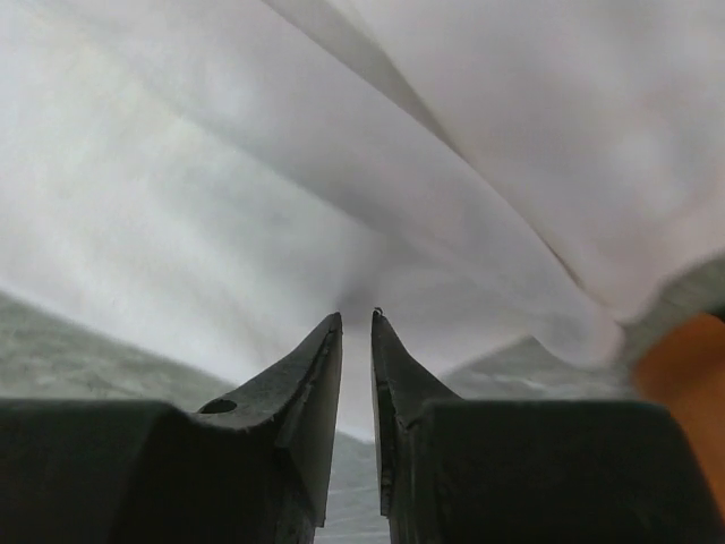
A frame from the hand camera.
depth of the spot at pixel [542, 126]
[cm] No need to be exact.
12

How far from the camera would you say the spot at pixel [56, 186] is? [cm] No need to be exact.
11

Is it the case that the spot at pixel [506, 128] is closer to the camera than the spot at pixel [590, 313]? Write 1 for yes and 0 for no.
1

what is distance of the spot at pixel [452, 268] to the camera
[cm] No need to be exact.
15

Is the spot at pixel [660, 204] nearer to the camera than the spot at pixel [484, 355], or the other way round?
spot at pixel [660, 204]

